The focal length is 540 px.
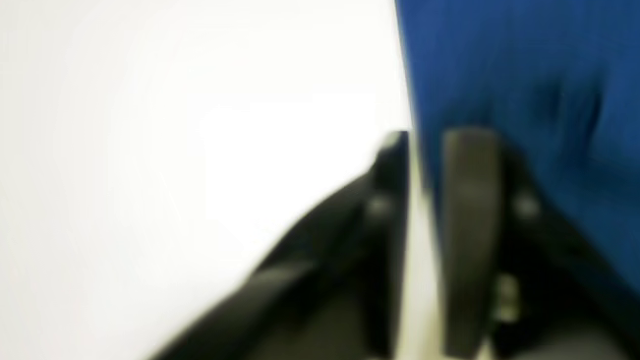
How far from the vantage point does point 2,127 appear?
187mm

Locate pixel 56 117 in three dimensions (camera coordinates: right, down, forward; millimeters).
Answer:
(-77, -19, 186)

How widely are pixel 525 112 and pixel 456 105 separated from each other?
0.022 metres

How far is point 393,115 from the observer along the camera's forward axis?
176 mm

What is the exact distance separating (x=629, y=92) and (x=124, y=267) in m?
0.168

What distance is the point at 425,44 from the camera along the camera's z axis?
0.571ft

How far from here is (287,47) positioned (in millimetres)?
183

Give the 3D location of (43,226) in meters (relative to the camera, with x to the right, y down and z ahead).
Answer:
(-0.079, 0.014, 0.181)

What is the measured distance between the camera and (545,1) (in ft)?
0.554

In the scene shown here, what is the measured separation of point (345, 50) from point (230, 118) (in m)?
0.043

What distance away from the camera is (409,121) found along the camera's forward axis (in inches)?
6.90

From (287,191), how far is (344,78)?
4.1 cm

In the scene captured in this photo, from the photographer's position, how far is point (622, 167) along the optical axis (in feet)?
0.512

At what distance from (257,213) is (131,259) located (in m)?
0.039

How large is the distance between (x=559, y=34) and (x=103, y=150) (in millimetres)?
149

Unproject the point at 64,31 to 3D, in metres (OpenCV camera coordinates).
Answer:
(-0.076, -0.046, 0.191)

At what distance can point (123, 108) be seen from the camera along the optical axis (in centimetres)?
18.5

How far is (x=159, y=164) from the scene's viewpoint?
0.181 m
